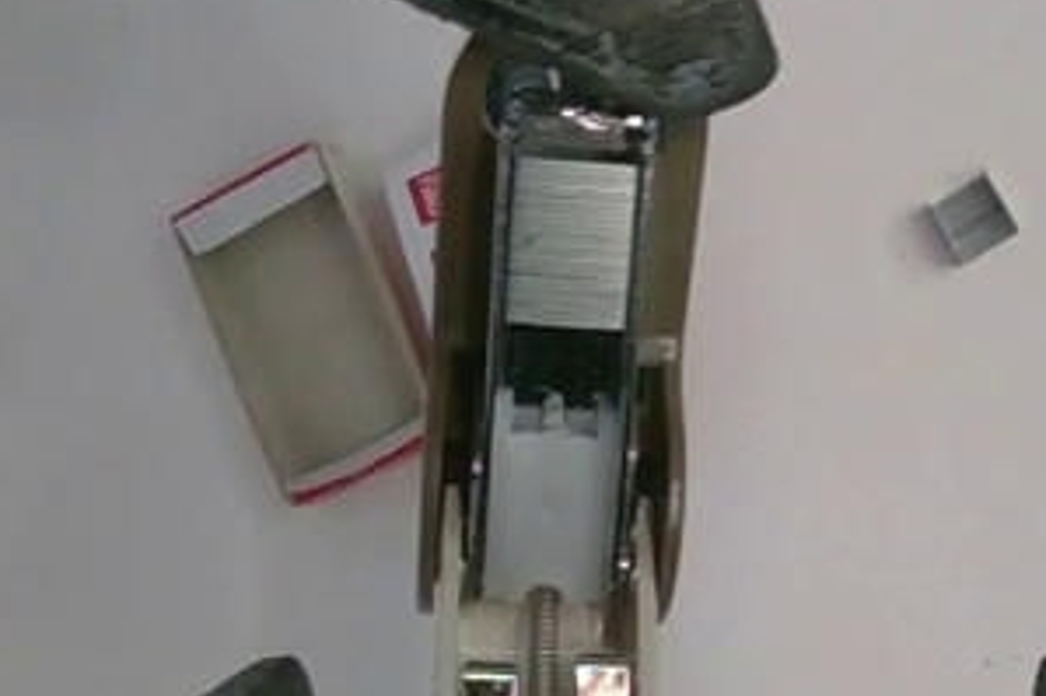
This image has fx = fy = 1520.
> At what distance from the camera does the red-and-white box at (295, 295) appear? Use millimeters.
About 321 mm.
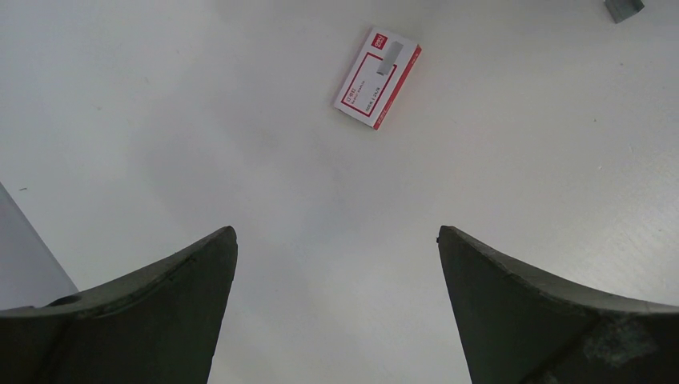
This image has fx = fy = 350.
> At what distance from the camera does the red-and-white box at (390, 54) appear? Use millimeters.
About 257 mm.
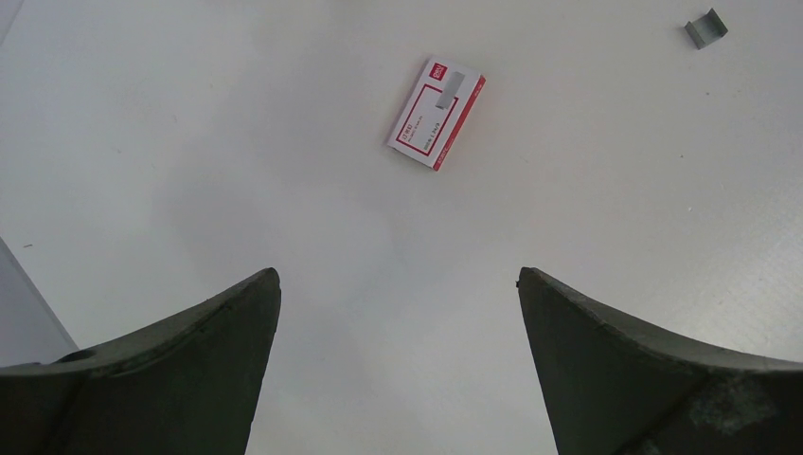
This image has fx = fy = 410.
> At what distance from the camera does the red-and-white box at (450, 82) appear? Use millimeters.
About 271 mm.
